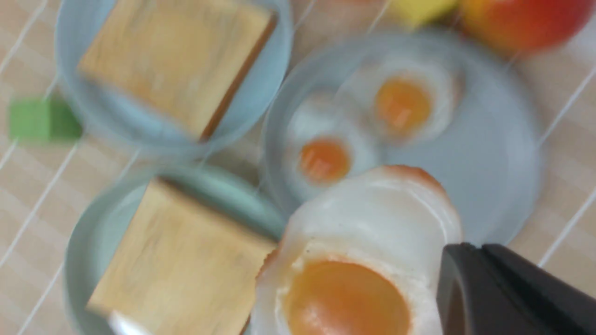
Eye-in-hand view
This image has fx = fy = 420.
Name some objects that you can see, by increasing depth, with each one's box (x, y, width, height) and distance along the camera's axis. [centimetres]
red apple: [460, 0, 136, 55]; 24.7 cm
gray plate: [263, 31, 279, 213]; 29.2 cm
bread slice: [87, 180, 189, 155]; 30.9 cm
bread slice: [78, 0, 198, 139]; 31.5 cm
green block: [8, 98, 75, 44]; 31.6 cm
light green plate: [65, 166, 220, 169]; 33.7 cm
gray plate: [55, 0, 238, 160]; 33.8 cm

